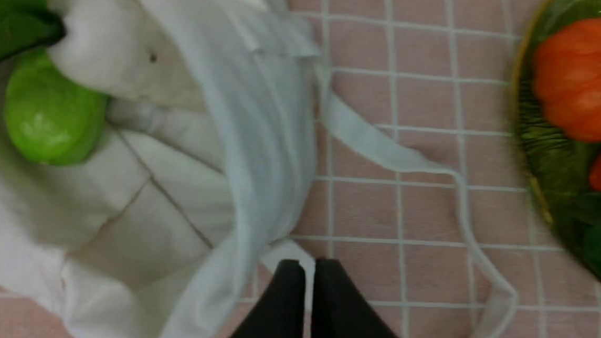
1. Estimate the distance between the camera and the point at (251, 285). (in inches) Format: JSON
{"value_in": 11.1}
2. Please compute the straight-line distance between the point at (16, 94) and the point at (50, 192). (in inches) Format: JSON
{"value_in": 2.0}
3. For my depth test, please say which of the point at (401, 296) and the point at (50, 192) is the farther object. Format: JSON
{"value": "point at (401, 296)"}
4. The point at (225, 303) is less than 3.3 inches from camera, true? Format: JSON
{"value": false}
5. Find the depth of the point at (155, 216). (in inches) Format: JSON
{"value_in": 10.5}
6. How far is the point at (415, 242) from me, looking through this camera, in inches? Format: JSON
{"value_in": 12.2}
